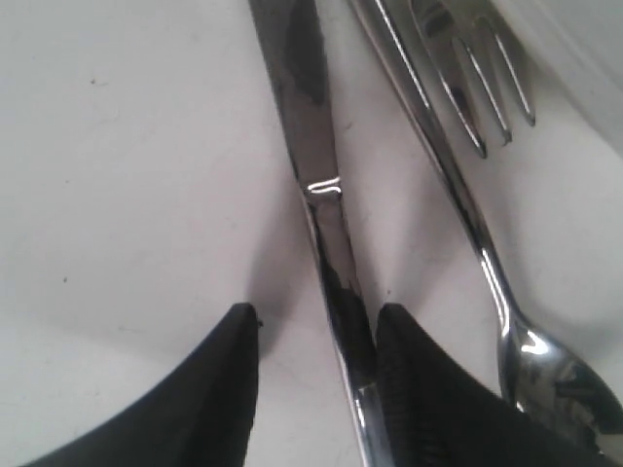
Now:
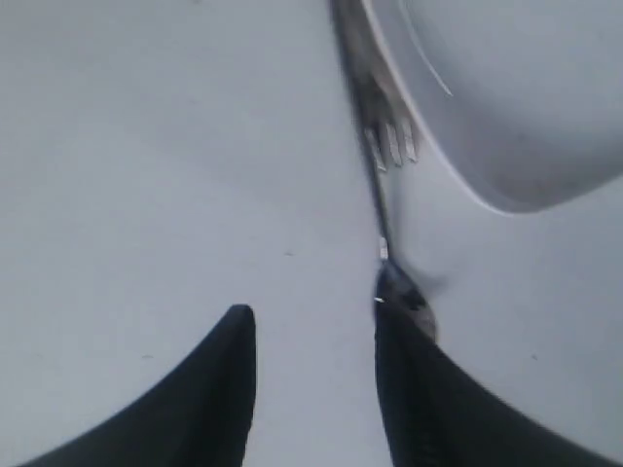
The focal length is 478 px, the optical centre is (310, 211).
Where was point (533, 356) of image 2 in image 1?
out of view
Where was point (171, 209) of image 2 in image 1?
[104, 278]
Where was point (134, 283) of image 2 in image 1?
[56, 420]
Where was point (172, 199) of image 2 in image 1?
[103, 260]
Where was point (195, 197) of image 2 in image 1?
[144, 251]
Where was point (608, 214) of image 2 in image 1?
out of view
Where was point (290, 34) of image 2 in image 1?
out of view
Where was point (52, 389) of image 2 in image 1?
out of view
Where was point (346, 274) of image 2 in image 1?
hidden
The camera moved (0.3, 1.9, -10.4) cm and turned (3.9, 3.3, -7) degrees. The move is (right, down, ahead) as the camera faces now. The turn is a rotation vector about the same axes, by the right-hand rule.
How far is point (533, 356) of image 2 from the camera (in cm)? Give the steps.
Same point in image 1: out of view, so can't triangulate
Depth ≈ 24.7 cm
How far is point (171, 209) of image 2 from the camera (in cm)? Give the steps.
Same point in image 1: (104, 278)
Lens distortion: small
With the camera's turn undone = (104, 278) rotated by (-3.9, -3.3, 7) degrees = (59, 285)
Parallax in x = 59 - 171 = -112 px
Pixels from centre = 59 - 310 = -251 px
Depth = (focal length × move right - pixels from centre × move ahead) / parallax = (478 × 0.3 - (-251) × (-10.4)) / (-112) = (143.4 - 2610.4) / (-112) = -2467 / (-112) = 22.0 cm
